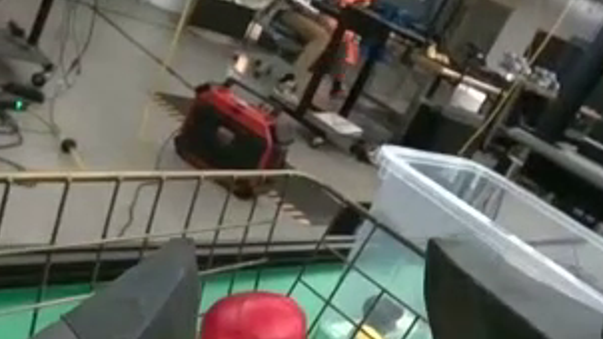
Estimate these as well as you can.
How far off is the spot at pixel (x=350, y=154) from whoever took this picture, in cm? Close to 477.7 cm.
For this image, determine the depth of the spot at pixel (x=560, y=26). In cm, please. It's roughly 528.6 cm from the lens.
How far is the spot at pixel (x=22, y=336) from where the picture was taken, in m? Somewhere near 0.350 m.
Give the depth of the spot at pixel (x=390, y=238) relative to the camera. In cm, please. Estimated at 46.3 cm.
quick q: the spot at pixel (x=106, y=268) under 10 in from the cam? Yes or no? no
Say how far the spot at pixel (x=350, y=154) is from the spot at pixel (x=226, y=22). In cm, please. I'd say 167.8 cm.
